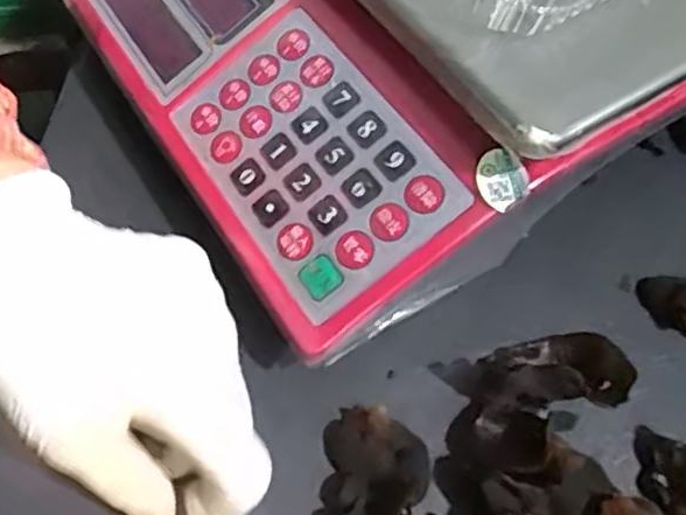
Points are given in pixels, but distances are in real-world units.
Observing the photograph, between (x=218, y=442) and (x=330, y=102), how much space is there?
0.464 ft

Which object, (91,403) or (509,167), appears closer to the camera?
(91,403)

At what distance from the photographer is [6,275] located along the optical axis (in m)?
0.23

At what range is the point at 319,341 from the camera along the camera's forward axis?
28.7 centimetres

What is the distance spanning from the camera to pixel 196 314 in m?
0.26

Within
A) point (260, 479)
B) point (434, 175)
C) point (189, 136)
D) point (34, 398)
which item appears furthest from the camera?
point (189, 136)

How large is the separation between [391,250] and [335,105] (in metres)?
0.07

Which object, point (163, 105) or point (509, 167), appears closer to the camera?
point (509, 167)

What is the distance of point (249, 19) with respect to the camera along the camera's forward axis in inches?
12.85

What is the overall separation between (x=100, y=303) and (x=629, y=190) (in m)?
0.27

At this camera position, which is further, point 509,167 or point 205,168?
point 205,168

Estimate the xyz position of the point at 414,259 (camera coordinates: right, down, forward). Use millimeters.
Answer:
(26, 0, 281)

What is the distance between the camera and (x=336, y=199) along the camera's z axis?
0.30m

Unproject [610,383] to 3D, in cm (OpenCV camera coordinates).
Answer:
(10.0, 4.6, 30.7)

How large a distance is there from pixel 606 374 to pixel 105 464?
0.627 ft

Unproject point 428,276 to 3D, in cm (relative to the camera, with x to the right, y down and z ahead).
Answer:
(3.1, 0.6, 28.7)

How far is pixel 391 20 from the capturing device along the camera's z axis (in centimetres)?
28.4

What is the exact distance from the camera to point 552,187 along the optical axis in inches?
11.24

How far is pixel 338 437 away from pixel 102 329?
0.370 feet

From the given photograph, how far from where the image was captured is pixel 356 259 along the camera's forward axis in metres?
0.29

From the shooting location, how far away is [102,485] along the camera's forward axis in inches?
9.61

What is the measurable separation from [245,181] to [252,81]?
0.05 meters

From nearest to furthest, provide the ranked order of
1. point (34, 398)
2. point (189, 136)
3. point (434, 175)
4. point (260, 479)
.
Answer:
point (34, 398), point (260, 479), point (434, 175), point (189, 136)
